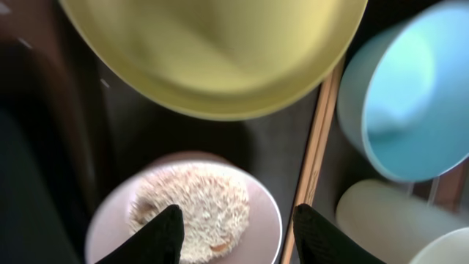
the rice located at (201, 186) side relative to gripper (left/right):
left
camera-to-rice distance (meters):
0.179
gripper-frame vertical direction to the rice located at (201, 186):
down
